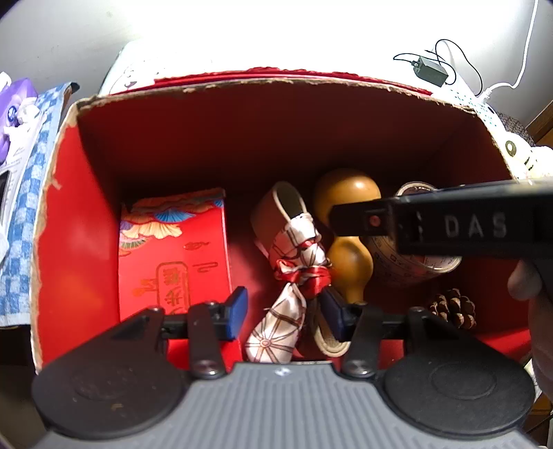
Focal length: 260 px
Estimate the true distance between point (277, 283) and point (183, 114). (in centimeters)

14.3

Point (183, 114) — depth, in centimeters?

12.5

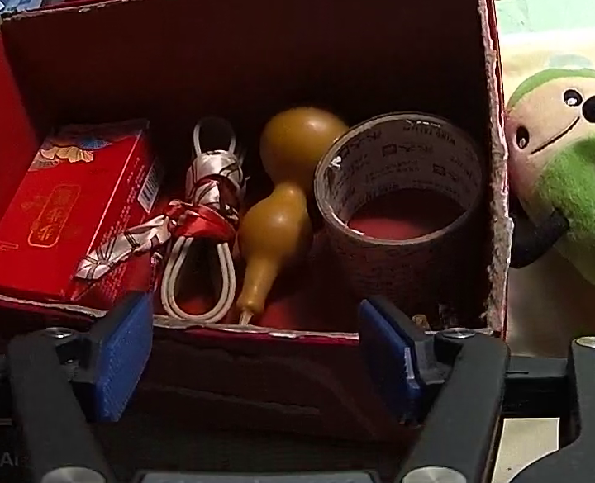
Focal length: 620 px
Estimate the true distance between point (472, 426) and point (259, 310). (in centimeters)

24.1

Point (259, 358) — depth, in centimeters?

20.8

